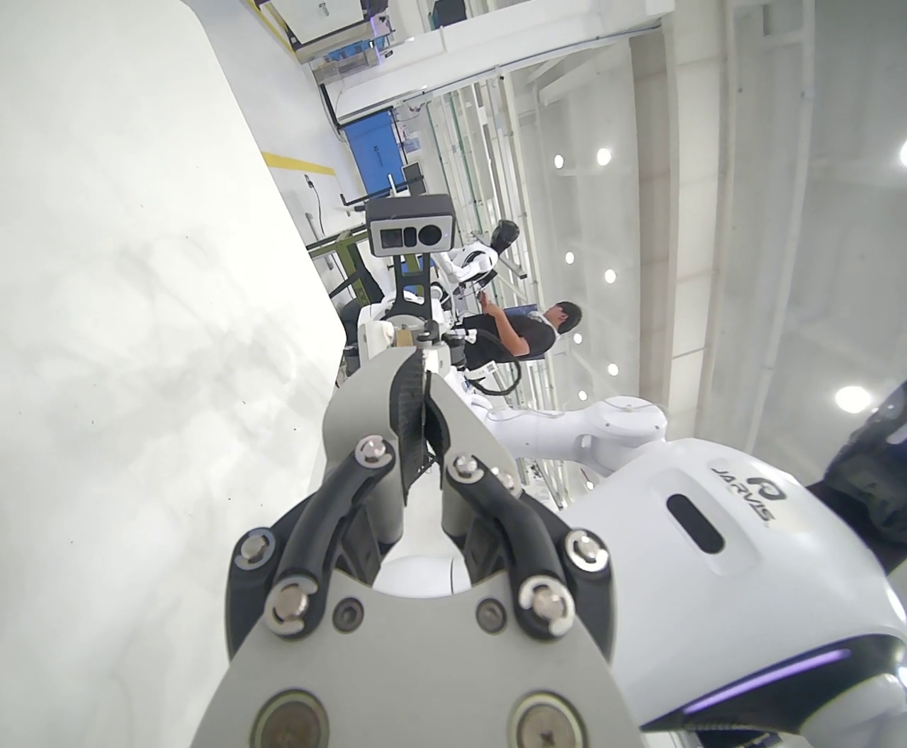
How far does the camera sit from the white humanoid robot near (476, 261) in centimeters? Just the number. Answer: 256
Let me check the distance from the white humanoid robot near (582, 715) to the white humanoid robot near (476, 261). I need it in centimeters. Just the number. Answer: 270
